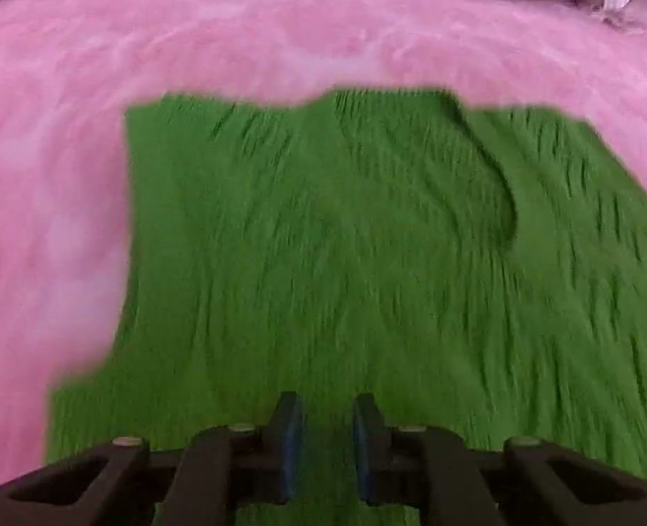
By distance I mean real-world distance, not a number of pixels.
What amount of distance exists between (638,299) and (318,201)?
0.528 feet

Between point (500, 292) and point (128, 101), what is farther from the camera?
point (128, 101)

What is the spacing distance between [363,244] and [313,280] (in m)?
0.030

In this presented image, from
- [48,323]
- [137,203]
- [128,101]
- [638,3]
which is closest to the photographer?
[48,323]

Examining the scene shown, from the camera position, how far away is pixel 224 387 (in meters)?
0.164

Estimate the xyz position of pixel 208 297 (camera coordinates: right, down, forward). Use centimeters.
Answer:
(-4.2, 1.2, 19.0)

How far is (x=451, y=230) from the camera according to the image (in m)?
0.236

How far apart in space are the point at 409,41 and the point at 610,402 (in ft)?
1.174

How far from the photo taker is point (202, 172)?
234mm

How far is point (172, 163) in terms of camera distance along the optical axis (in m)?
0.235

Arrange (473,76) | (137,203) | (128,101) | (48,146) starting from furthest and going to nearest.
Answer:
1. (473,76)
2. (128,101)
3. (48,146)
4. (137,203)

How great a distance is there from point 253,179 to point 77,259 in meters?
0.086

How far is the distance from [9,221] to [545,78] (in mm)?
448

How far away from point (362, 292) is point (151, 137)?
5.09 inches

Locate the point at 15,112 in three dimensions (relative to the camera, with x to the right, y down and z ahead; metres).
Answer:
(-0.190, -0.095, 0.280)

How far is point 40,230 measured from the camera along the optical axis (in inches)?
8.64

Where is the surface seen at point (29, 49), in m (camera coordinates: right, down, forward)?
(-0.224, -0.166, 0.338)

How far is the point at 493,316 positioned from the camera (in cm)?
20.3

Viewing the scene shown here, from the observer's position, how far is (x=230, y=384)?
6.51 inches

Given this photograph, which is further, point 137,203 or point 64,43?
point 64,43

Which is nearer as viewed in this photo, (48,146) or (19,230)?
(19,230)

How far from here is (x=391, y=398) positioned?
172mm

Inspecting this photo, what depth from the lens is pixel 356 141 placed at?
0.277m
